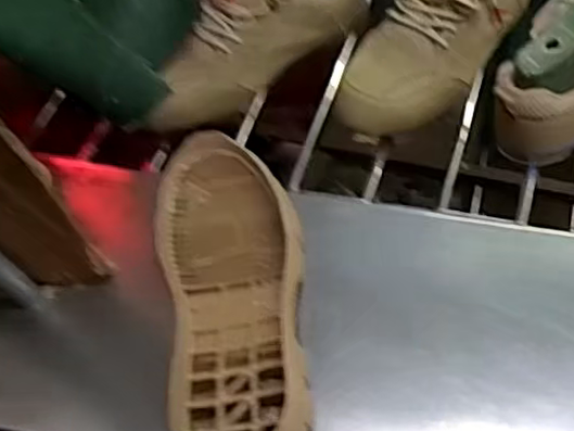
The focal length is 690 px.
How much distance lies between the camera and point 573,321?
1.557 feet

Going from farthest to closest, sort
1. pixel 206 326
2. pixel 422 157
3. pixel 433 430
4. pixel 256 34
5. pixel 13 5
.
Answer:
pixel 422 157, pixel 256 34, pixel 13 5, pixel 206 326, pixel 433 430

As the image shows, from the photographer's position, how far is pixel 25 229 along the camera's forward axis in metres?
0.53

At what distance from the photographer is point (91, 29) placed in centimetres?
63.7

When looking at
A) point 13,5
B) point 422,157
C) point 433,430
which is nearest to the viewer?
point 433,430

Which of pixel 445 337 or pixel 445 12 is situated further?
pixel 445 12

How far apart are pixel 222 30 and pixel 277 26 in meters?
0.05

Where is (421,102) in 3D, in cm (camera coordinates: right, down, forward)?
(12.5, -10.5, 63.4)

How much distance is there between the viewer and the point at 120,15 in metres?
0.67

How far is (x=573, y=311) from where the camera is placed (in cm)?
47.7

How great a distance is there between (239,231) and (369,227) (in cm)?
10.8

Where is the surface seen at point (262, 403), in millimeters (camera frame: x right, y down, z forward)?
(-16, 129, 474)

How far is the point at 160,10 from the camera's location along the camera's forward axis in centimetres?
71.1

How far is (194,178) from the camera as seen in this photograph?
60.6cm

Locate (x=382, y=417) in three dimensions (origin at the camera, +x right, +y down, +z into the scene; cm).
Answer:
(6.7, 14.2, 47.1)

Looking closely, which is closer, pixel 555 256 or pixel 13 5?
pixel 555 256

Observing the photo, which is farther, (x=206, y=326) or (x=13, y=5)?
(x=13, y=5)

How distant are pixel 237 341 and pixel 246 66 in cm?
29.4

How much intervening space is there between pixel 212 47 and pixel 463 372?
380 millimetres

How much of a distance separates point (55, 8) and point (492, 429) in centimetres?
48.0

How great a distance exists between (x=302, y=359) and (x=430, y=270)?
12.0cm

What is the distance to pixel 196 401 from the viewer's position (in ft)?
1.60

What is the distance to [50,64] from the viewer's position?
24.08 inches
